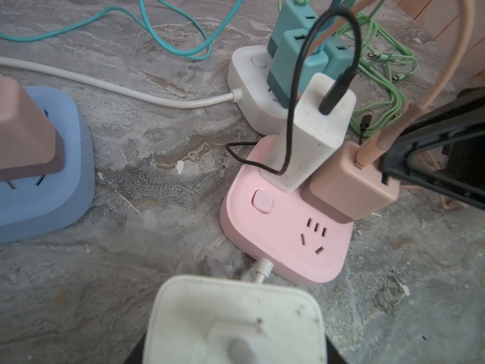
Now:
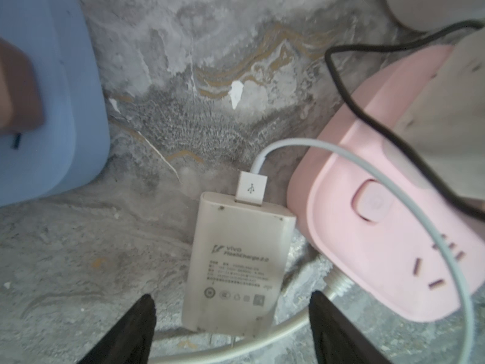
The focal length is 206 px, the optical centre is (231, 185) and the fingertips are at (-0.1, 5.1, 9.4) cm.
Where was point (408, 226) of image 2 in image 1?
[287, 213]
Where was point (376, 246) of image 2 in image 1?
[272, 227]
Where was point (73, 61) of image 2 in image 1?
[85, 146]
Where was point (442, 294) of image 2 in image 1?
[325, 256]
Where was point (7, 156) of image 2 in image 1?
[29, 189]
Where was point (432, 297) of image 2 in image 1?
[320, 259]
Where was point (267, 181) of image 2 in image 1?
[205, 214]
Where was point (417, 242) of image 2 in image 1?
[296, 224]
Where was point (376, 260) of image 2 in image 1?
[276, 237]
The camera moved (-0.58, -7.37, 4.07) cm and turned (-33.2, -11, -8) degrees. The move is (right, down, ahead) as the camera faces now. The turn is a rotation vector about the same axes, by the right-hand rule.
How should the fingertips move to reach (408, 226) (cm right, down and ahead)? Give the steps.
Match in image 1: (287, 213)
Lens distortion: small
Corrected for the turn = (287, 213) rotated by (33.2, 11, 8) degrees = (345, 97)
Shift in y = 97 - 226 = -129 px
Pixels from centre = 97 - 185 = -88 px
Depth = (focal length * move down - pixels from centre * move ahead) / shift = (206 * (-7.37) - (-88) * 4.07) / (-129) = (-1518.22 - (-358.16)) / (-129) = -1160.06 / (-129) = 9.0 cm
Right of the camera = (x - centre x) * depth / focal length = (408 - 231) * 9.0 / 206 = 7.7 cm
Down from the camera = (y - centre y) * depth / focal length = (226 - 185) * 9.0 / 206 = 1.8 cm
From the fingertips = (right, down, depth) - fingertips = (7.7, 1.8, 9.0) - (-0.1, 5.1, 9.4) = (7.8, -3.3, -0.4) cm
Between the fingers? no
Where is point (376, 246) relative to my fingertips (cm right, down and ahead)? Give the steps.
Match in image 1: (272, 227)
Lens distortion: small
Corrected for the turn = (272, 227) rotated by (33.2, 11, 8) degrees = (321, 111)
Shift in y = 111 - 246 = -135 px
Pixels from centre = 111 - 185 = -74 px
Depth = (focal length * move down - pixels from centre * move ahead) / shift = (206 * (-7.37) - (-74) * 4.07) / (-135) = (-1518.22 - (-301.18)) / (-135) = -1217.04 / (-135) = 9.0 cm
Right of the camera ≈ 6.4 cm
Down from the camera ≈ 2.5 cm
From the fingertips = (right, down, depth) - fingertips = (6.4, 2.5, 9.0) - (-0.1, 5.1, 9.4) = (6.5, -2.6, -0.4) cm
Between the fingers? no
